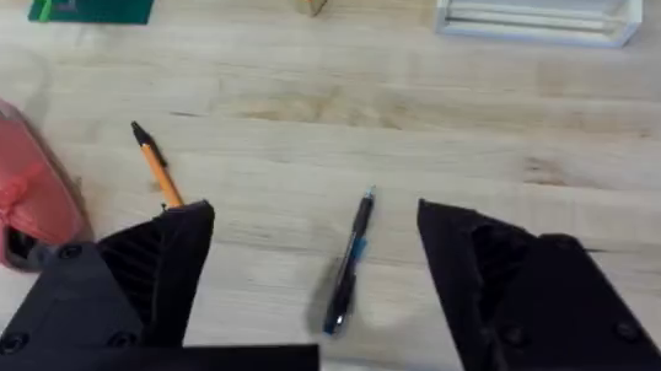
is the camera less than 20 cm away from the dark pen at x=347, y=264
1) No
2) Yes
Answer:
1)
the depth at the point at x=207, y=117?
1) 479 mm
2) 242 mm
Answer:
1)
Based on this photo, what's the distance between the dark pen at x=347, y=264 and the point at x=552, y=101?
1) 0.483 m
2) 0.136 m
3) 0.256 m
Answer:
3)
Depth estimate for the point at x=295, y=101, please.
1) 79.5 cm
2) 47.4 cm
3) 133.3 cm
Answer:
2)
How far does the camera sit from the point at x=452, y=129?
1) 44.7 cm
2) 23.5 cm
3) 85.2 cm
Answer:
1)
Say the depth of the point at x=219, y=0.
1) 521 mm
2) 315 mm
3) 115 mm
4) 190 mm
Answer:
1)
